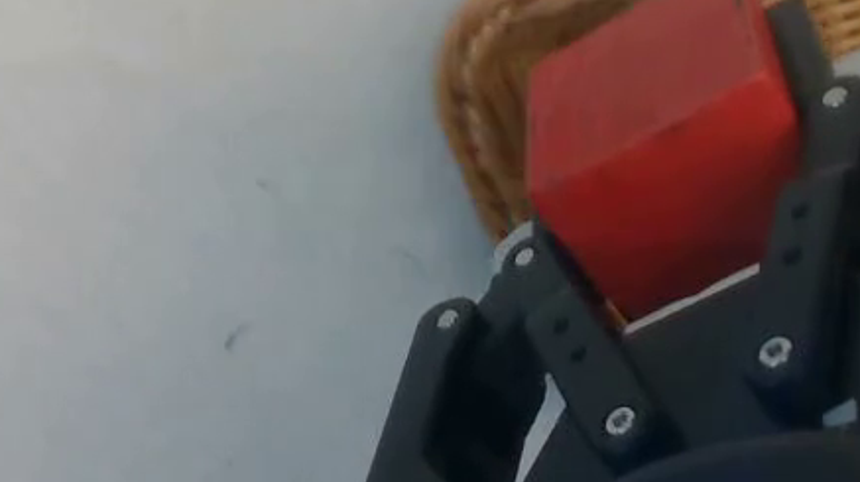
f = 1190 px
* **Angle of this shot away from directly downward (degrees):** 36
